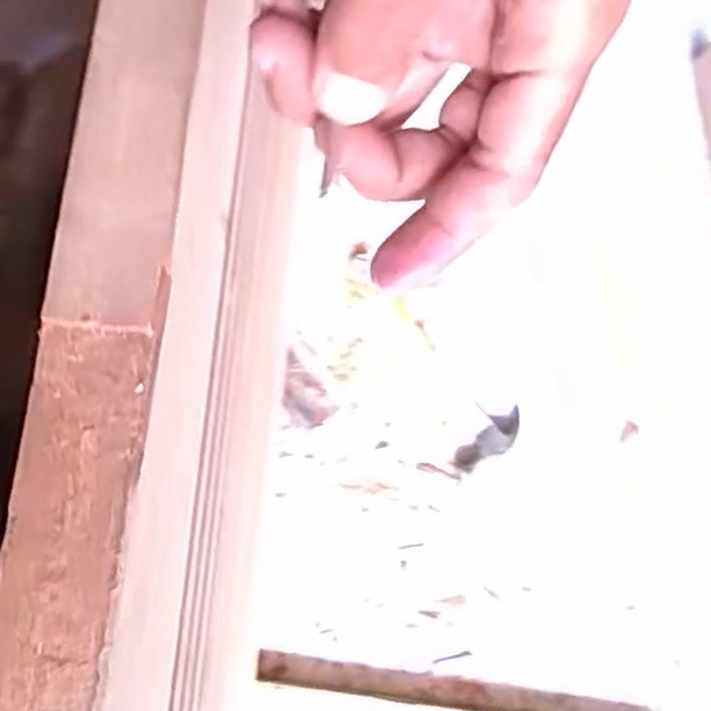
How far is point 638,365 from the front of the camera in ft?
2.819

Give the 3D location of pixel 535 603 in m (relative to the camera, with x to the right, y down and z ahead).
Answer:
(0.178, 0.244, 0.801)

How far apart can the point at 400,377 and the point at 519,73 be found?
0.664 metres

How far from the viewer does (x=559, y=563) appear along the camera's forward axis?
0.808m

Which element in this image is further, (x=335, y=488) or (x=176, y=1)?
(x=335, y=488)

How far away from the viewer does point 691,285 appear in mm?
880

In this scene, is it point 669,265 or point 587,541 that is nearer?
point 587,541

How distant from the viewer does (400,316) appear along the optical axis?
0.859 metres

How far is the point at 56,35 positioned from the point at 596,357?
71.9 centimetres

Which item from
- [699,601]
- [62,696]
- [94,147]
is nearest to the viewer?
[62,696]

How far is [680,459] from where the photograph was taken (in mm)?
830

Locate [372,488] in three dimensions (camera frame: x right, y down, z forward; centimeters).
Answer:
(1.8, 13.4, 81.1)

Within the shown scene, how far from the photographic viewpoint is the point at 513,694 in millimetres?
775

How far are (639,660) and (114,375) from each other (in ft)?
2.353

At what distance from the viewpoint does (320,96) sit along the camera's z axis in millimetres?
199

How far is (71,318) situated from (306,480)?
609mm

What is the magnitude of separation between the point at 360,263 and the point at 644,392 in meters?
0.334

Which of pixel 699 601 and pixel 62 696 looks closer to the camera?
pixel 62 696

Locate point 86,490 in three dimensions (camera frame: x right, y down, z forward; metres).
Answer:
(-0.071, 0.035, 0.211)

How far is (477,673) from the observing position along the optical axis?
0.778m

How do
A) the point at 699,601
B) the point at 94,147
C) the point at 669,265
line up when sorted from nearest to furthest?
1. the point at 94,147
2. the point at 699,601
3. the point at 669,265

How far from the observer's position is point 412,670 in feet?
2.541

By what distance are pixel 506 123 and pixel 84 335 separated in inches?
5.02
